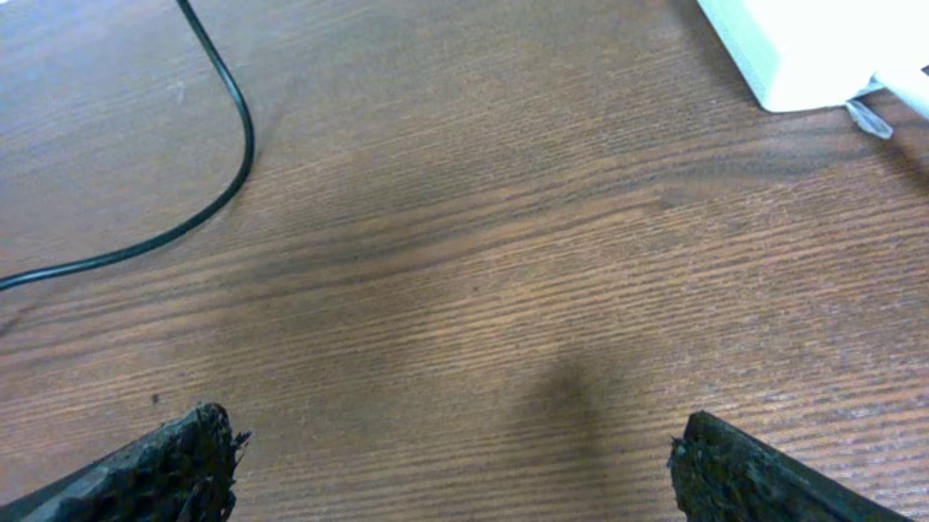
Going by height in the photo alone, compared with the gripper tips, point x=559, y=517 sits lower.
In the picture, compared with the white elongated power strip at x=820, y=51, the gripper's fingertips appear lower.
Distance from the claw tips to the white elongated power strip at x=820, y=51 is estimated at 16.0 centimeters.
